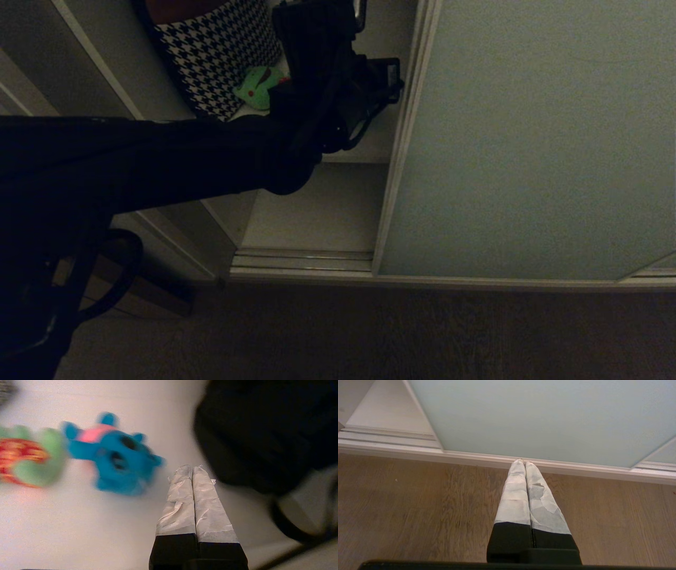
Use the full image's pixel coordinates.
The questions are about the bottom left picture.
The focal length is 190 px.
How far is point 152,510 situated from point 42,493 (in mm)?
182

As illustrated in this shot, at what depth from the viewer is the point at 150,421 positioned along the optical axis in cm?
50.7

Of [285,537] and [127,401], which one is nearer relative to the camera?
[285,537]

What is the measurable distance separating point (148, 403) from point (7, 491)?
1.356ft

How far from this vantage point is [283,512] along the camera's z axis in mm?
370

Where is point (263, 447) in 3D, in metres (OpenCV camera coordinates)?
(0.179, -0.052, 0.345)

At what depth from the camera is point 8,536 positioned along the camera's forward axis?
0.816 feet

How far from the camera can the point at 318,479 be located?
13.51 inches

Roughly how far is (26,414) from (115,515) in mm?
337

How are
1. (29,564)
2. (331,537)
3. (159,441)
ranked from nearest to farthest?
(29,564) < (331,537) < (159,441)

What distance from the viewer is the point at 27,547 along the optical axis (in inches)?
9.64

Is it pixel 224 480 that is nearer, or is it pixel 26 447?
pixel 26 447

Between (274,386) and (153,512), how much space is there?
0.324 meters

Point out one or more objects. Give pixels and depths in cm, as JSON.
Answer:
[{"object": "black bag", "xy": [274, 427], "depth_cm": 33.7}, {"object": "teal-blue plush toy", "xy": [118, 458], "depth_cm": 27.8}]

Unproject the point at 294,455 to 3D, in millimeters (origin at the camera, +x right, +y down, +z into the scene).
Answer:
(215, -33, 312)

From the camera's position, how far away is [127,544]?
27.1 cm

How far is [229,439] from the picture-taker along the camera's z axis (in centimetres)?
39.6

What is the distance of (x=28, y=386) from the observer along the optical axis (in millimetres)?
467
